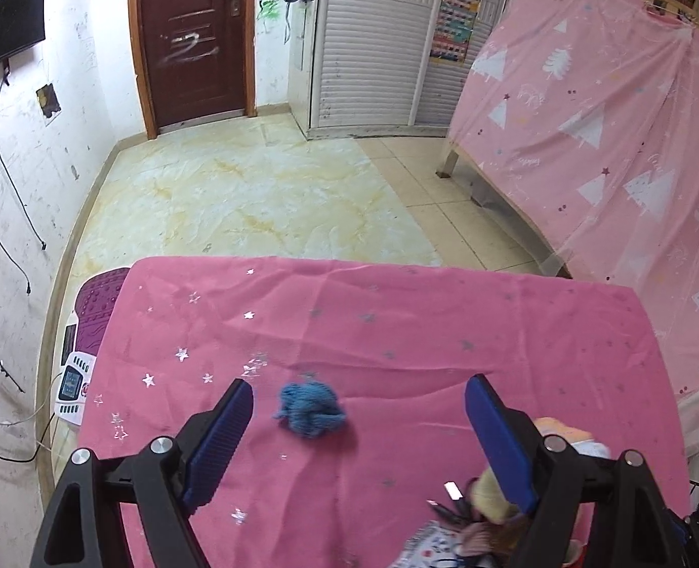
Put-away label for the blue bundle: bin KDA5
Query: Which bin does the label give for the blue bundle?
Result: The label gives bin KDA5.
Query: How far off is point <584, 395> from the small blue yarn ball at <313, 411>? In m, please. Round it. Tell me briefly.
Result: Approximately 0.23 m.
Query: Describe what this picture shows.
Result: Two dark gripper arms reach over a pink star-patterned cloth with a fuzzy blue bundle and a pile of mixed items on it, in a room with a brown door and a pink curtain.
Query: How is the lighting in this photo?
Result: Bright and fairly even.
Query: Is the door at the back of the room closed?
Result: Yes, the door is closed.
